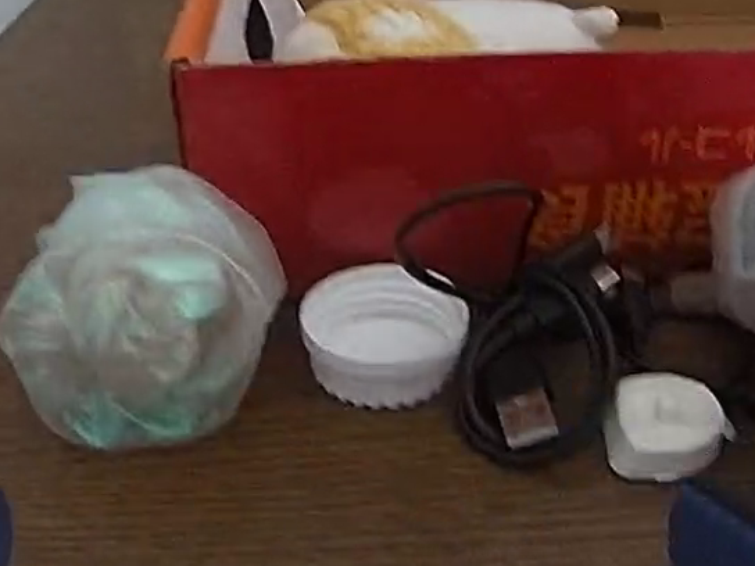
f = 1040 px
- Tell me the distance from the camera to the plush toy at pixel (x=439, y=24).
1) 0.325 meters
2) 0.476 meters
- 1)
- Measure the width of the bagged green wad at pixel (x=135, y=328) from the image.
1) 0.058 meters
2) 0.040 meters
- 1)
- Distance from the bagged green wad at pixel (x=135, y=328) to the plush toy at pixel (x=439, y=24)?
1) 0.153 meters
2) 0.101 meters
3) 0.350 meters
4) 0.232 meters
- 1)
